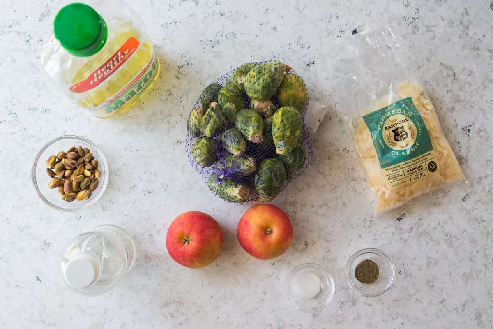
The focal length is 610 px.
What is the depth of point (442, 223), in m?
0.83
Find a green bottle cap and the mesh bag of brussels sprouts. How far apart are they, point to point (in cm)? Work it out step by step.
Green bottle cap: pixel (80, 29), depth ≈ 70.5 cm
Mesh bag of brussels sprouts: pixel (251, 132), depth ≈ 72.4 cm
Offset across the image ≈ 23.1 cm
Depth offset = 72.4 - 70.5 = 1.9 cm
Distance = √(offset across the image² + depth offset²) = √(23.1² + 1.9²) = 23.2 cm
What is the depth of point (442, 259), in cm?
82.8
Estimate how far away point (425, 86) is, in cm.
83.6
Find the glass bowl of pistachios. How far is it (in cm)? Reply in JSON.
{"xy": [69, 173], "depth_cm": 83.1}
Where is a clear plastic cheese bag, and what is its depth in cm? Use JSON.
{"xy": [391, 120], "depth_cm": 80.6}
